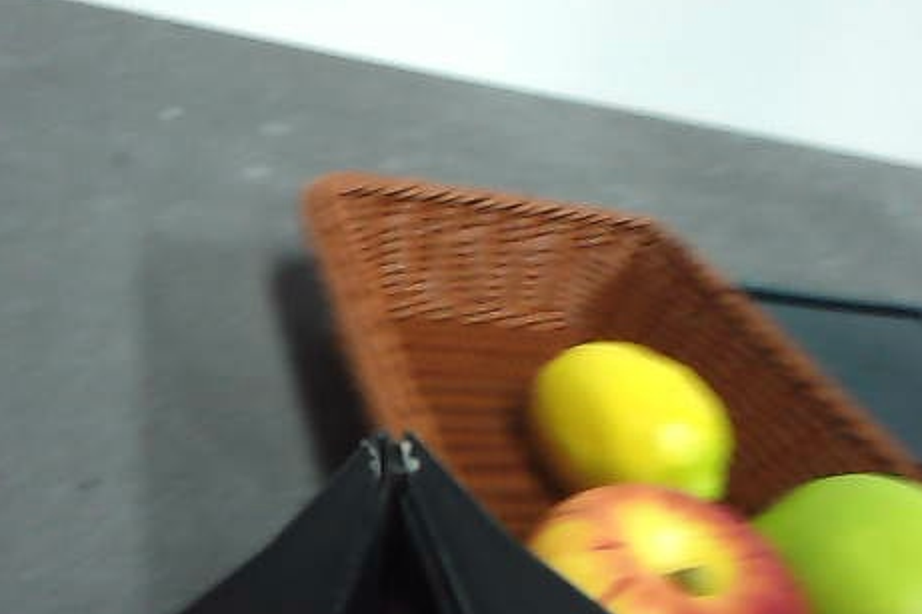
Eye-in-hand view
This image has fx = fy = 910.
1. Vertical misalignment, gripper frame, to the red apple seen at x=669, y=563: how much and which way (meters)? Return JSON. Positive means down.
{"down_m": 0.069}
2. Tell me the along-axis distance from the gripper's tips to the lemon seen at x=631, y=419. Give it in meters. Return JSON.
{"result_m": 0.155}
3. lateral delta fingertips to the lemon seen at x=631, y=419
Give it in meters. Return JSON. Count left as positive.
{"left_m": -0.080}
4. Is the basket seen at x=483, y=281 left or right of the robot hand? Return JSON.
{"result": "right"}
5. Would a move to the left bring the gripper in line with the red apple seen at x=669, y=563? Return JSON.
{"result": false}
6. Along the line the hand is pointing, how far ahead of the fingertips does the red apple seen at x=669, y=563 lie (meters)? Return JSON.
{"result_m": 0.067}
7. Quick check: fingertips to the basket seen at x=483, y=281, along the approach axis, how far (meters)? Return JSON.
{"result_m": 0.289}
